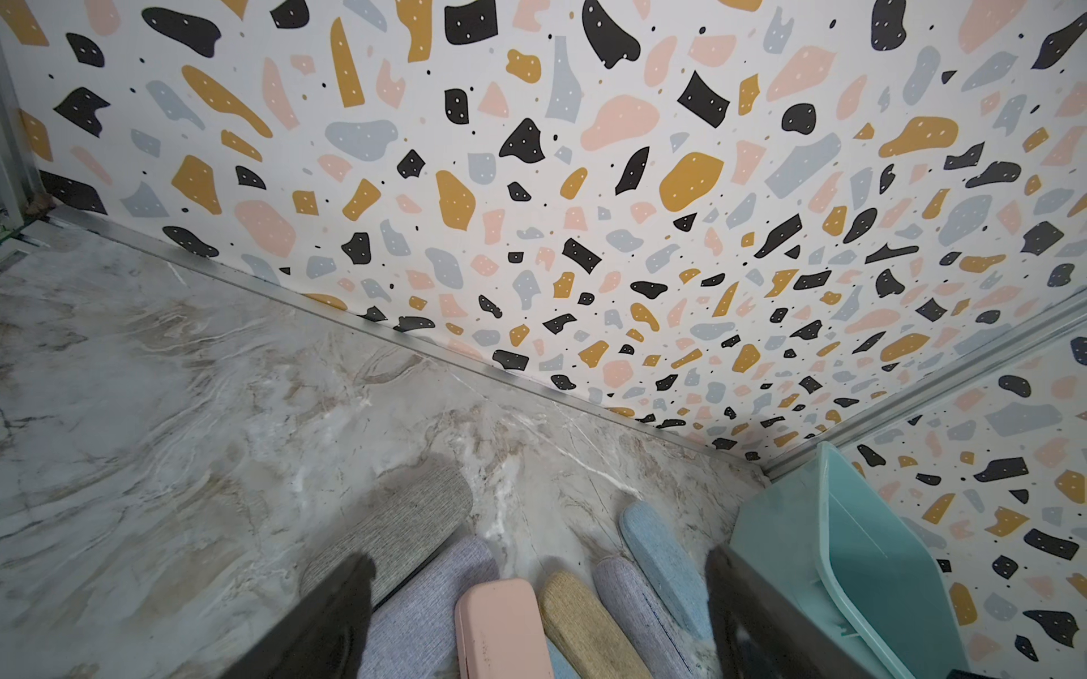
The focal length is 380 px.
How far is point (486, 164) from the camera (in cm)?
37.7
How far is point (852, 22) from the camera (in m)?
0.322
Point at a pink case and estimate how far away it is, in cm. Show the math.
Position in the image: (496, 614)
Endpoints: (456, 636), (542, 627)
Size in pixels = √((542 − 456)² + (636 − 627)²) = 86 px
True size ≈ 7.2 cm
Distance = focal length × true size / size in pixels = 380 × 7.2 / 86 = 31.8 cm
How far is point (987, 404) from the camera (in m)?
0.602
